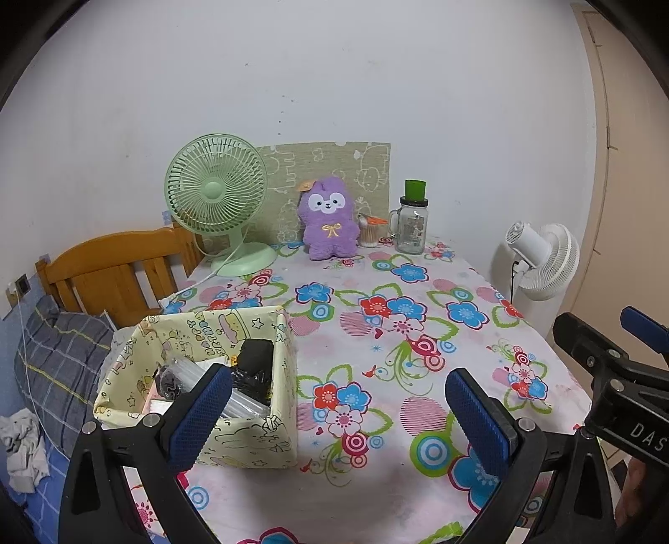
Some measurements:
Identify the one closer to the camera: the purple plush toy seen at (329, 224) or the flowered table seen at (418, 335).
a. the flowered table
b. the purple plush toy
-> a.
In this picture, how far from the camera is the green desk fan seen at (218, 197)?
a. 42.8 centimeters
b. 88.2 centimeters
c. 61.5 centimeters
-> a.
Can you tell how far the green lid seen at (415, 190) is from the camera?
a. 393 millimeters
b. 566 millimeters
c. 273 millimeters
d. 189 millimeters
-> b.
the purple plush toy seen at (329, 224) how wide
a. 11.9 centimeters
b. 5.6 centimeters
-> a.
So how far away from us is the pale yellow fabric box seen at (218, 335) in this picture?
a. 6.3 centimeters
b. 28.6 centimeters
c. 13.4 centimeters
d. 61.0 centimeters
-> b.
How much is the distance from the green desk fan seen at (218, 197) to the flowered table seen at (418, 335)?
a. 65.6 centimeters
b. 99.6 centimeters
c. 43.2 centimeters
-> c.
